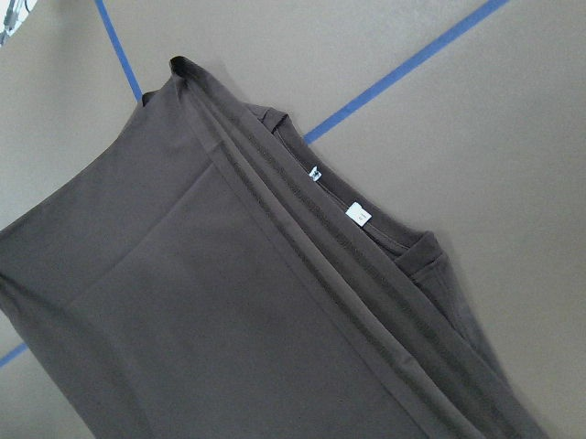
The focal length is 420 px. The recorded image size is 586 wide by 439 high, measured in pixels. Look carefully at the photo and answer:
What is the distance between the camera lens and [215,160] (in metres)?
0.437

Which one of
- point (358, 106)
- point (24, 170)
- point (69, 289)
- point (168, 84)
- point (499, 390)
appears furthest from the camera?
point (24, 170)

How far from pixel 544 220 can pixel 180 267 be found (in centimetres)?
33.6

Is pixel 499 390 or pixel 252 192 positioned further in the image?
pixel 252 192

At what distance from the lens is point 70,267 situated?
522 mm

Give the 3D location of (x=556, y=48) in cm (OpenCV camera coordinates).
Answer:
(19.2, -12.5, 30.9)

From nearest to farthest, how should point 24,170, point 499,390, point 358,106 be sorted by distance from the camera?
point 499,390 < point 358,106 < point 24,170

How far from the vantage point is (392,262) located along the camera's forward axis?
1.133 feet

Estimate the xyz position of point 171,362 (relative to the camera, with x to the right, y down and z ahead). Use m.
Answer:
(-0.127, 0.151, 0.440)

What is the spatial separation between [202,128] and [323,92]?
13.8cm

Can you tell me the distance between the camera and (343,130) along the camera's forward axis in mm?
380

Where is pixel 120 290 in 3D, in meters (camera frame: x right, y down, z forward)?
(-0.197, 0.082, 0.481)

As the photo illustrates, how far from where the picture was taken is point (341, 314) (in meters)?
0.365

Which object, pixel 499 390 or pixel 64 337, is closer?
pixel 499 390

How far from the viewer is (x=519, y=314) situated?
304 mm

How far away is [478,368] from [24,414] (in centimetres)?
56.0

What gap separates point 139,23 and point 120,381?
1.403 ft

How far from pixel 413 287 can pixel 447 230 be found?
0.052 m

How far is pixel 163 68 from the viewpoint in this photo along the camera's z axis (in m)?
0.495

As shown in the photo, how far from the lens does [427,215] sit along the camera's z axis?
340 millimetres

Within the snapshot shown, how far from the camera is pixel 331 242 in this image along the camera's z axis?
372mm

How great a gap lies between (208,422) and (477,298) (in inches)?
10.88

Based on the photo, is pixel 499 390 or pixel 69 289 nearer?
pixel 499 390
